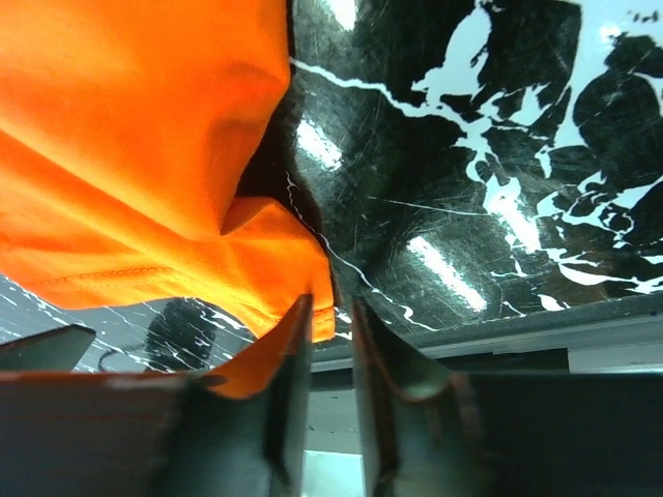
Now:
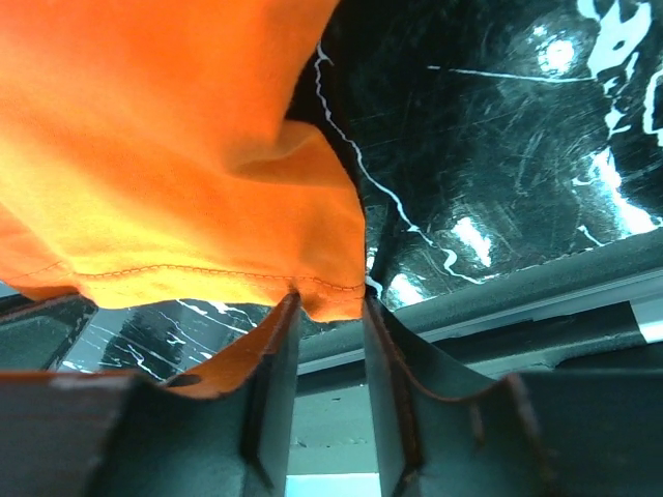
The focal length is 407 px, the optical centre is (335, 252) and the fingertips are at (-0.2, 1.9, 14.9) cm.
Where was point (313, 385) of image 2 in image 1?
[315, 385]
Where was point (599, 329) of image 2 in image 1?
[540, 369]
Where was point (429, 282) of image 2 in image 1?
[394, 325]
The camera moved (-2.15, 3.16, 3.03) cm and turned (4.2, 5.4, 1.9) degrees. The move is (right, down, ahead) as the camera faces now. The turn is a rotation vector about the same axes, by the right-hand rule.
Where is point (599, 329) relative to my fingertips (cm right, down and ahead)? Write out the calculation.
Same point in image 1: (540, 369)
Lens distortion: small
With the camera's turn undone = (540, 369) rotated by (-4.2, -5.4, -1.9) degrees = (502, 390)
Parallax in x = 502 − 599 = -97 px
Pixels from centre = 502 − 335 = 167 px
Depth = (focal length × move right − pixels from centre × move ahead) ÷ parallax = (407 × (-2.15) − 167 × 3.03) ÷ (-97) = (-875.05 − 506.01) ÷ (-97) = -1381.06 ÷ (-97) = 14.2 cm
Right of the camera = (x − centre x) × depth ÷ focal length = (599 − 335) × 14.2 ÷ 407 = 9.2 cm
Down from the camera = (y − centre y) × depth ÷ focal length = (329 − 252) × 14.2 ÷ 407 = 2.7 cm
Offset = (right, down, depth) − fingertips = (9.2, 2.7, 14.2) − (-0.2, 1.9, 14.9) = (9.4, 0.8, -0.7) cm
Would the fingertips close on that exact spot? no
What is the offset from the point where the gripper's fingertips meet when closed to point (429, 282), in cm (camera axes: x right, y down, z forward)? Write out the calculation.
Same point in image 1: (394, 325)
Lens distortion: small
With the camera's turn undone = (394, 325) rotated by (-4.2, -5.4, -1.9) degrees = (359, 354)
Parallax in y = 354 − 282 = 72 px
Pixels from centre = 354 − 252 = 102 px
Depth = (focal length × move down − pixels from centre × move ahead) ÷ parallax = (407 × 3.16 − 102 × 3.03) ÷ 72 = (1286.12 − 309.06) ÷ 72 = 977.06 ÷ 72 = 13.6 cm
Right of the camera = (x − centre x) × depth ÷ focal length = (429 − 335) × 13.6 ÷ 407 = 3.1 cm
Down from the camera = (y − centre y) × depth ÷ focal length = (282 − 252) × 13.6 ÷ 407 = 1.0 cm
Offset = (right, down, depth) − fingertips = (3.1, 1.0, 13.6) − (-0.2, 1.9, 14.9) = (3.3, -0.9, -1.3) cm
Would the fingertips close on that exact spot? maybe
